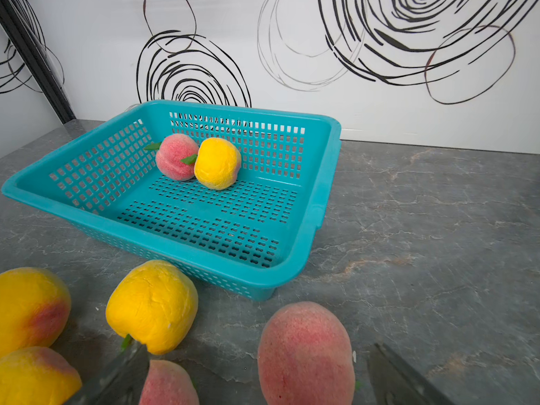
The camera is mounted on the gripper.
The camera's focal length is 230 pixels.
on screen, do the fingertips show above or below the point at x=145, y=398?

above

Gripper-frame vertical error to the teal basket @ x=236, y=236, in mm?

down 99 mm

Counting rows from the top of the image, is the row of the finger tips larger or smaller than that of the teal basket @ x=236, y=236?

larger

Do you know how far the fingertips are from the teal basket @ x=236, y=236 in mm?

~227 mm

